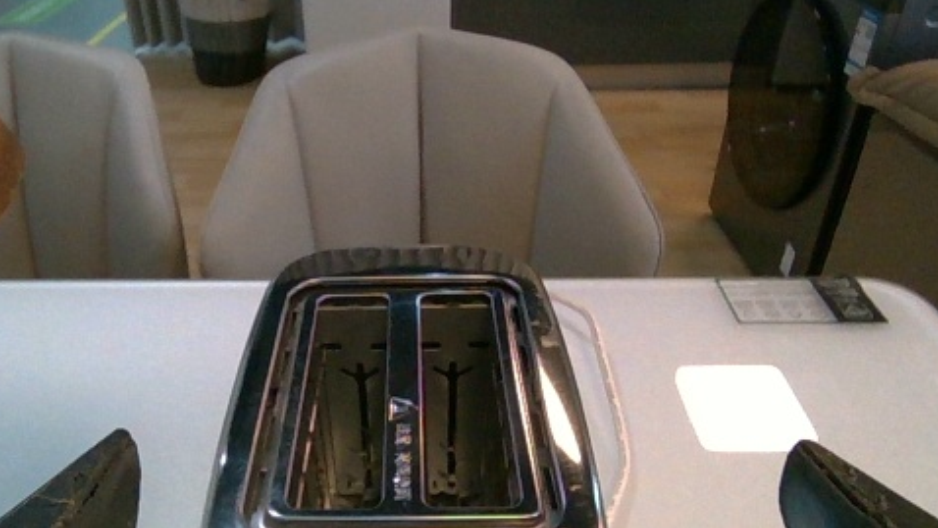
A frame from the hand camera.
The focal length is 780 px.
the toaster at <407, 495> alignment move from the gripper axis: 0.4 centimetres to the left, 14.7 centimetres down.
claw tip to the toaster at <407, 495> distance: 20.4 centimetres.
